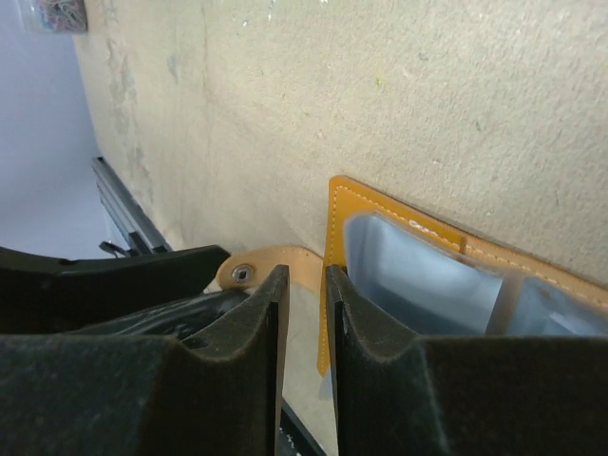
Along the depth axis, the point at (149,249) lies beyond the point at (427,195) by 32.2 centimeters.
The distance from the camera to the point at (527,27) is 7.8 centimeters.
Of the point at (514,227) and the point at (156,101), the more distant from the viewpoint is the point at (156,101).
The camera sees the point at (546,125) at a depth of 8.1 centimeters.
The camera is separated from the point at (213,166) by 23.0 centimeters.
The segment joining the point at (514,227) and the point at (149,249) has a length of 41.5 centimeters.
